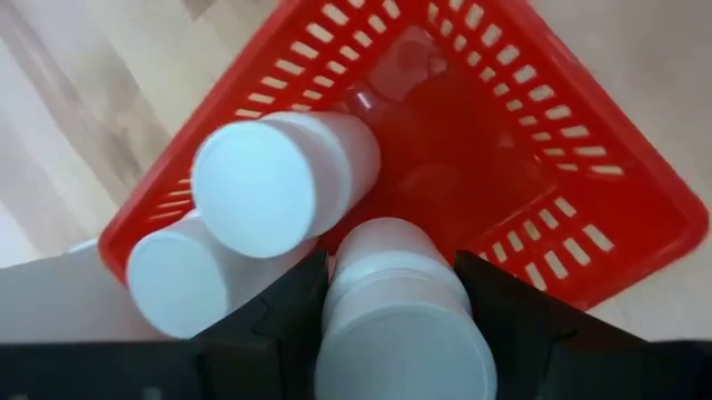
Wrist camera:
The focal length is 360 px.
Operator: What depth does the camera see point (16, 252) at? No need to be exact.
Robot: 0.22 m
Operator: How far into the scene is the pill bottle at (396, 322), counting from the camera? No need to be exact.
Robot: 0.06 m
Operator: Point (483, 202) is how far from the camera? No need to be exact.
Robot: 0.15 m
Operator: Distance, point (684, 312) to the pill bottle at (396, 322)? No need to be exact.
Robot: 0.15 m
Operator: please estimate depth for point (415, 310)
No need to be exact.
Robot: 0.06 m
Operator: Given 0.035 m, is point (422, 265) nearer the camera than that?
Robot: no
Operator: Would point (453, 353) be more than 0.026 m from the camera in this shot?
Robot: yes
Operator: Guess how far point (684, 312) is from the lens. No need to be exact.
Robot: 0.14 m
